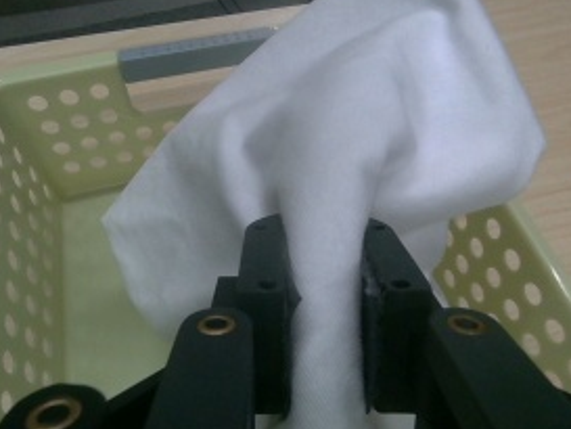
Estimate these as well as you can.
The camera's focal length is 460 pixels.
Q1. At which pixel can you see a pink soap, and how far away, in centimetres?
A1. not visible

Q2. From the camera, how far is the white cloth at (352, 130)? Measure in centimetres. Leave out the unit.
A2. 10.2

